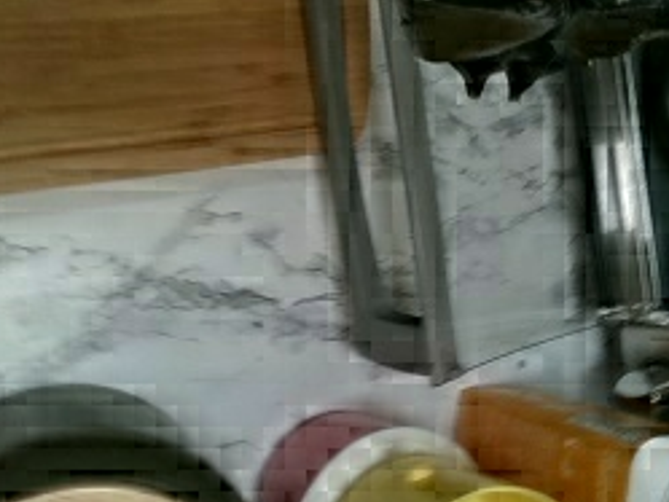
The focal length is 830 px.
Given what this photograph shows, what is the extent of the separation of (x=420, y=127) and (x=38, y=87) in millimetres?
195

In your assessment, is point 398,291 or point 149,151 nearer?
point 149,151

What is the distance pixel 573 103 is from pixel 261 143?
223mm

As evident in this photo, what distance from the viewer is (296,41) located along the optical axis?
1.536ft

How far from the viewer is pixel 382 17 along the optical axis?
0.469m

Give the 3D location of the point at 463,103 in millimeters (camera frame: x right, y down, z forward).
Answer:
(83, -96, 531)

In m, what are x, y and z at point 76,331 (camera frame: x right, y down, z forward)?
(-0.136, 0.042, 0.442)

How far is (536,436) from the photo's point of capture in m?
0.451

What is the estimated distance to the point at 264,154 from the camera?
18.21 inches

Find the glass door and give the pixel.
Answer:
(495, 221)

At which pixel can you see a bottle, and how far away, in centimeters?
(589, 463), 40.5 centimeters

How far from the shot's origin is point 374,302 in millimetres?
464

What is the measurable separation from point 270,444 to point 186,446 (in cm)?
4.8

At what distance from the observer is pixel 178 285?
18.25 inches

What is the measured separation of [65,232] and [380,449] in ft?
0.651

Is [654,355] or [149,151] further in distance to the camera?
[654,355]

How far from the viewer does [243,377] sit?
1.563ft

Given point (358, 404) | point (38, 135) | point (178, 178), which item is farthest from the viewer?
point (358, 404)

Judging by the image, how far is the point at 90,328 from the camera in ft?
1.462
